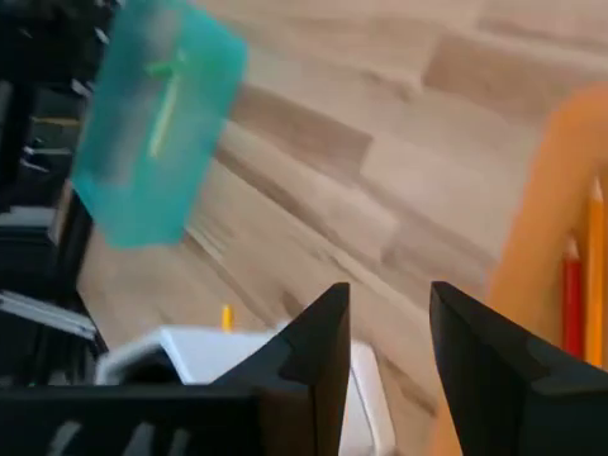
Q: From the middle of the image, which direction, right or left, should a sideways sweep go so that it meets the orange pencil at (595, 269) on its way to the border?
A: right
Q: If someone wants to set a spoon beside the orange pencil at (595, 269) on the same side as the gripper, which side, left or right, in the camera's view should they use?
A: left
